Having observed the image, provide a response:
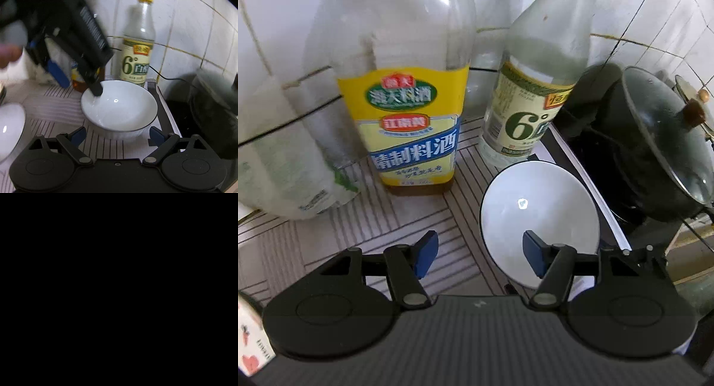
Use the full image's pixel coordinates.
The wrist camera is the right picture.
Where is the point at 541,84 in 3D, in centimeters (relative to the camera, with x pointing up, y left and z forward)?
(7.6, -4.7, 14.7)

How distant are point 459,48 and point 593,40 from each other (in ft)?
0.861

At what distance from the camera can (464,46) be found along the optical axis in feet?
0.322

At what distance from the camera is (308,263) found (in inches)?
7.43

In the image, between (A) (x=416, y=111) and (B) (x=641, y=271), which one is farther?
(A) (x=416, y=111)

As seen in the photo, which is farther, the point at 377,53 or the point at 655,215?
the point at 655,215

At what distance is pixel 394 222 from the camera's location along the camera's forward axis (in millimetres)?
224

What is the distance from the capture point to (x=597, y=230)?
0.623 ft

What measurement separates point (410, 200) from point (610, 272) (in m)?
0.209

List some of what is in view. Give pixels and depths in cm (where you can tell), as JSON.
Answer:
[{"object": "glass lid", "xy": [654, 140]}, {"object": "cooking wine bottle", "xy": [413, 128], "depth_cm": 13.4}, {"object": "vinegar bottle", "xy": [524, 119], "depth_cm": 18.4}, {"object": "white bag", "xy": [283, 172]}, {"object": "white bowl", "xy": [538, 220], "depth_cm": 23.6}, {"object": "carrot-print plate", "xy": [250, 341]}]

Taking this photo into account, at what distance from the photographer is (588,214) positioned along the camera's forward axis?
0.202 metres

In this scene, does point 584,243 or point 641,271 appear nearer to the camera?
point 641,271

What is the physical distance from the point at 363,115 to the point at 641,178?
1.020 feet

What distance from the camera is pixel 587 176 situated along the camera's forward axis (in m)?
0.279

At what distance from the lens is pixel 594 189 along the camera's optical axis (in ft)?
0.898

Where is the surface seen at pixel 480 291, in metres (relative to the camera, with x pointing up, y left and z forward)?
(-0.106, -0.003, 0.209)

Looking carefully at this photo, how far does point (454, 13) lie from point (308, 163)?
16.0 cm

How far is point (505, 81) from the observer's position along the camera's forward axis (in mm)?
162
